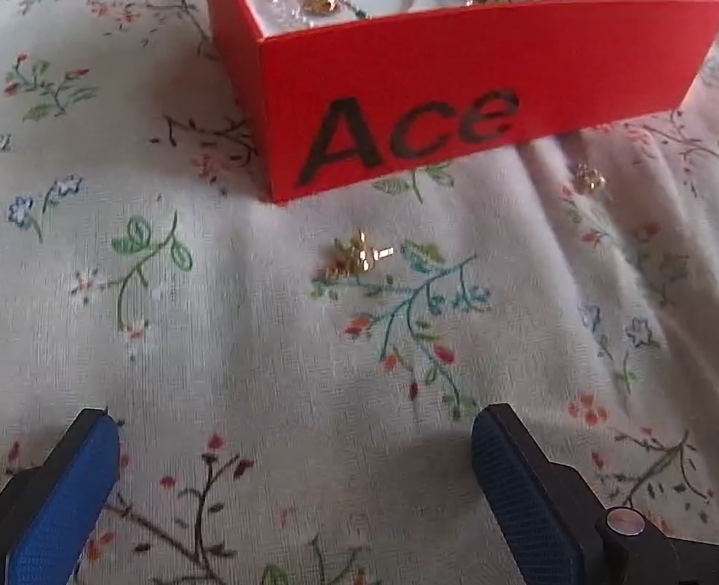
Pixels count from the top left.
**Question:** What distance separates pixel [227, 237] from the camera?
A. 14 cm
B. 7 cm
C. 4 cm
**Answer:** A

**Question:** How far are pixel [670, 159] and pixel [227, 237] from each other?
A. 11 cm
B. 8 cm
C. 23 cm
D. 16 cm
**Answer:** D

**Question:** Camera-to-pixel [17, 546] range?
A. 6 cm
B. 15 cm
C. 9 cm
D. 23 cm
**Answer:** A

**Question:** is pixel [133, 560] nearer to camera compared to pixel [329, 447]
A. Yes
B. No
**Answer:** A

